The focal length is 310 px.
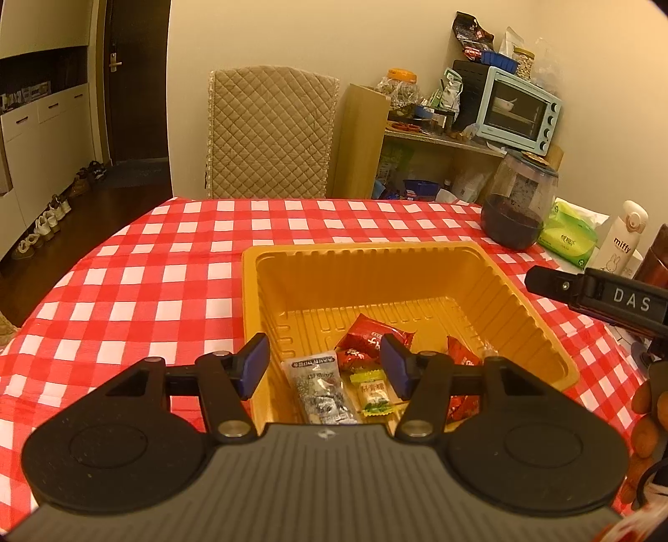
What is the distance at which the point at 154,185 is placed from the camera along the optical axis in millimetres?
2197

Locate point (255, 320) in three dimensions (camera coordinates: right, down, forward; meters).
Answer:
(-0.051, 0.042, 0.222)

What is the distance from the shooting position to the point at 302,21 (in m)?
0.932

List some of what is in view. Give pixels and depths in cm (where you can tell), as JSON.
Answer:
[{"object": "clear grey packet", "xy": [320, 392]}, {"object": "quilted chair", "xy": [272, 134], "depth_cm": 98.0}, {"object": "small yellow-green packet", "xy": [374, 394], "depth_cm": 24.1}, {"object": "yellow plastic tray", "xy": [376, 267], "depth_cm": 32.6}]

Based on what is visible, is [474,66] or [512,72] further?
[474,66]

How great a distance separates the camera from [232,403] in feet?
0.228

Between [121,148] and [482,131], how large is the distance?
3.029 metres

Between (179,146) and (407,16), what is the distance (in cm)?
111.8

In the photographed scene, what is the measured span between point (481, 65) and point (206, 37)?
1.062 meters

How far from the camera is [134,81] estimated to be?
2069 millimetres

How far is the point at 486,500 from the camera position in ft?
0.117

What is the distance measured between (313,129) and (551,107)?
3.445 ft

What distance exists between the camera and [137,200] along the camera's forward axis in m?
1.999

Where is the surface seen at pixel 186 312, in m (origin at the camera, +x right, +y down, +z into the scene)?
(-0.144, 0.052, 0.298)

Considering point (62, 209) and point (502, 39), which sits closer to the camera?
point (502, 39)

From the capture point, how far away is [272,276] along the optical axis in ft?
0.987

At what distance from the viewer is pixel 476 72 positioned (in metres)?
0.947

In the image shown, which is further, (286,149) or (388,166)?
(388,166)
